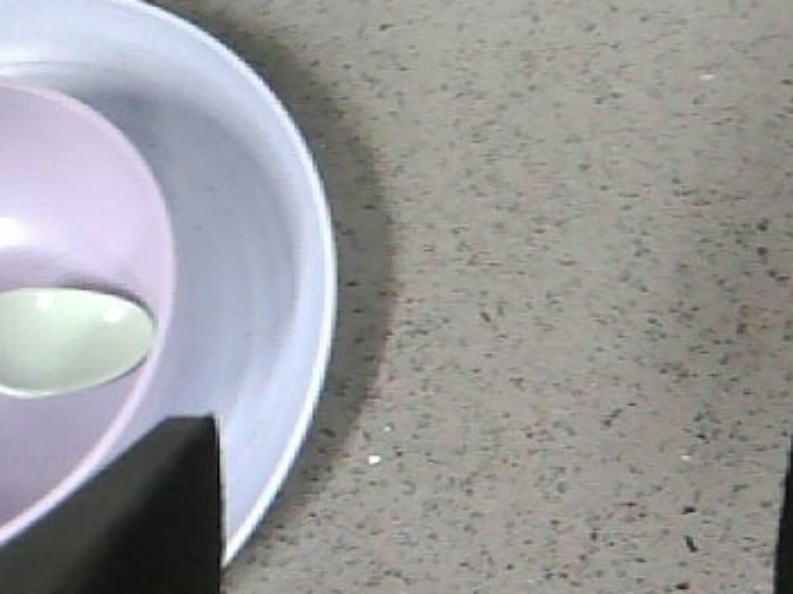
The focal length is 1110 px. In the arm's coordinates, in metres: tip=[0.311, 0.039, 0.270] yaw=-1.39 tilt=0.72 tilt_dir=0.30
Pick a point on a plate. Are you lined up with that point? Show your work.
Plate: pixel (245, 352)
Going straight down, the gripper lands at: (567, 577)
Error right in the picture ≈ -0.096 m
Error up in the picture ≈ 0.062 m
Picture right, in the arm's axes = (cos(yaw), sin(yaw)) = (cos(-1.39), sin(-1.39)) = (0.180, -0.984)
Picture up, in the arm's axes = (-sin(yaw), cos(yaw)) = (0.984, 0.180)
Move = error right * picture right + error up * picture up = -0.096 * (0.180, -0.984) + 0.062 * (0.984, 0.180) = (0.044, 0.106) m
New position = tip + move = (0.311, 0.039) + (0.044, 0.106) = (0.355, 0.145) m
Distance to move = sqrt(0.044^2 + 0.106^2) = 0.115 m
Lined up (within 0.02 m)? 0.115 >= 0.02, so no
